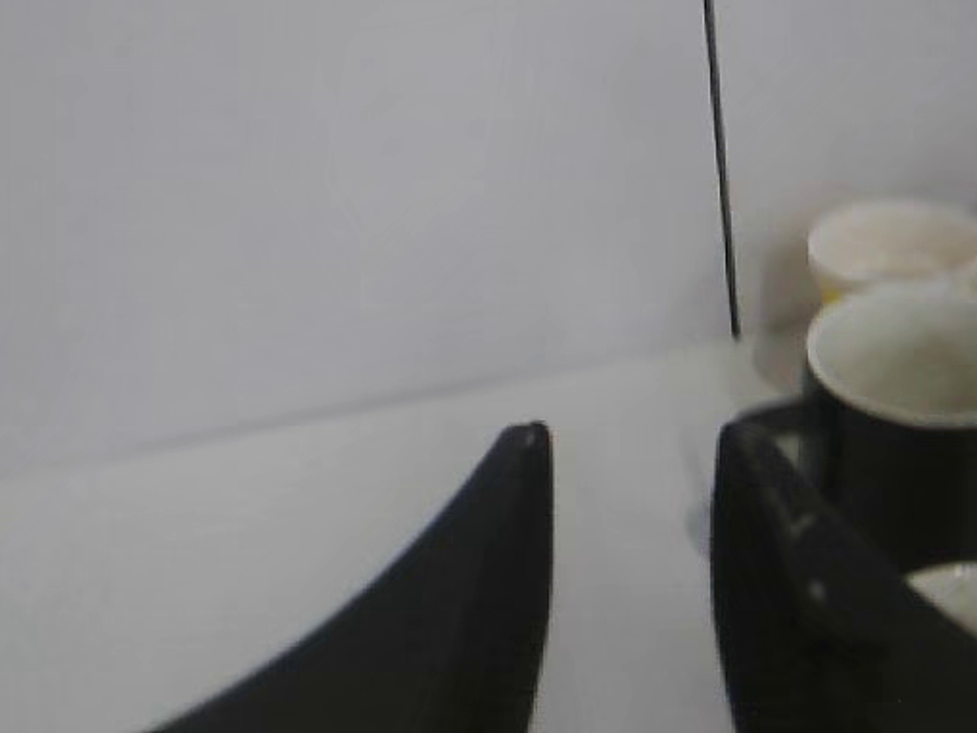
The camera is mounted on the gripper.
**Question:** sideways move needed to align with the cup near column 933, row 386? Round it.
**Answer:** Right by 12 centimeters.

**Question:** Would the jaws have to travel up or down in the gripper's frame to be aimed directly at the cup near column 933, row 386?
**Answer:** Down.

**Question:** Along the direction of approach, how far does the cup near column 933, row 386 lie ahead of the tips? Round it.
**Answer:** 22 centimeters.

